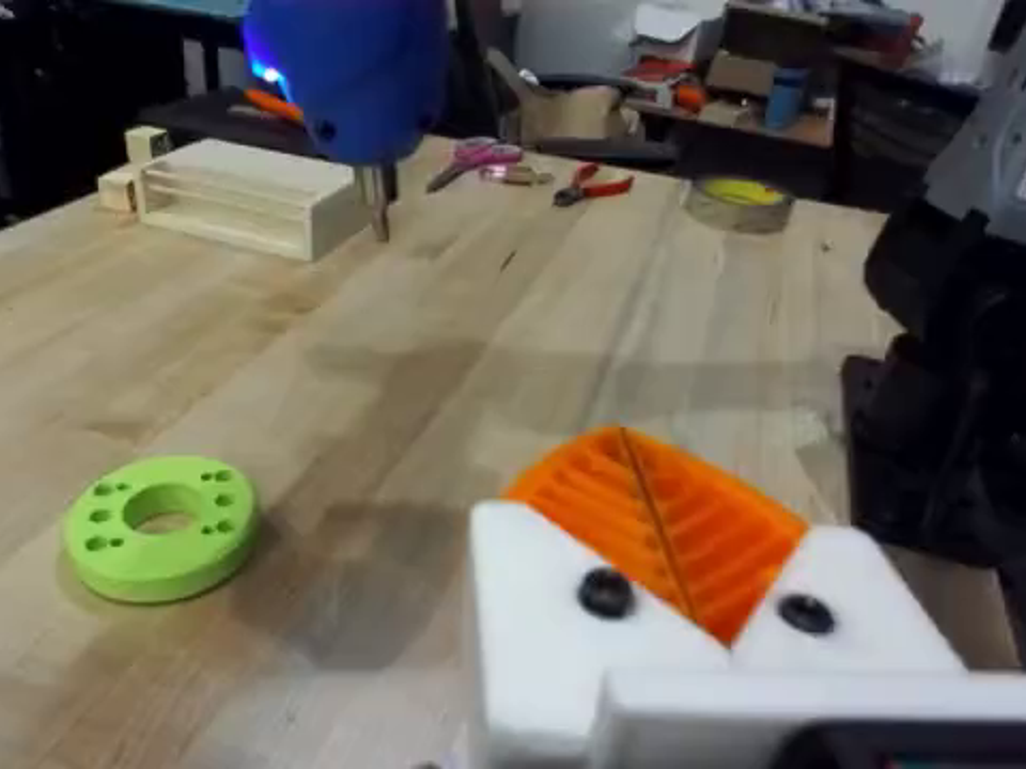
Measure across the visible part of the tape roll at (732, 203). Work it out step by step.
True span ~ 10.4 cm
Edge pixels: (686, 196), (789, 213)
Apparent span = sqrt((789 - 686)**2 + (213 - 196)**2) = 104 px
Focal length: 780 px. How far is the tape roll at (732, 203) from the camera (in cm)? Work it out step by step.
Distance = focal length * true span / apparent span = 780 * 10.4 / 104 = 78.0 cm
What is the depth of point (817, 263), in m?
0.73
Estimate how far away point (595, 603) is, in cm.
11.8
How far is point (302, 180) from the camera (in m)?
0.69
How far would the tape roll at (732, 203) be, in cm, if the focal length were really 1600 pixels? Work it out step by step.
Distance = focal length * true span / apparent span = 1600 * 10.4 / 104 = 160.0 cm
